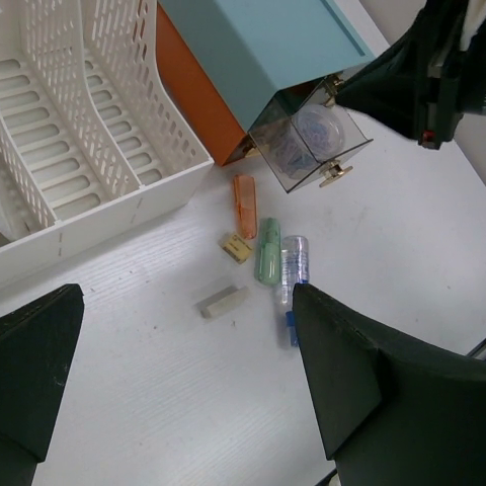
Query: When the gripper slides sideways to push the green marker at (268, 263), which side of the gripper trails, right or left, from the camera's view?
[A] left
[B] right
Result: [A] left
Query: Reading the image from its top edge downward, does the orange marker at (243, 182) come before the green marker at (268, 263)?
[A] no
[B] yes
Result: [B] yes
